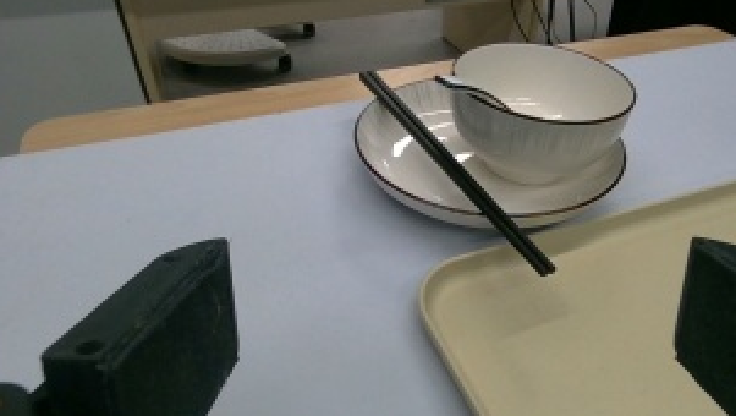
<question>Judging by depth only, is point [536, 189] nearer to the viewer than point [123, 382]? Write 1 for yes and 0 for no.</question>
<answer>0</answer>
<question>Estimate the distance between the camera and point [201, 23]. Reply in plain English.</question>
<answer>It's about 52.9 in away.</answer>
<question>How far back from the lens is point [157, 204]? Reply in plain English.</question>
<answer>It's about 13.9 in away.</answer>
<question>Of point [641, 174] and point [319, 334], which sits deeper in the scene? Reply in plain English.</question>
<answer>Point [641, 174], by depth.</answer>
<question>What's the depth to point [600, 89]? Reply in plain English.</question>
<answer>13.8 in, roughly.</answer>
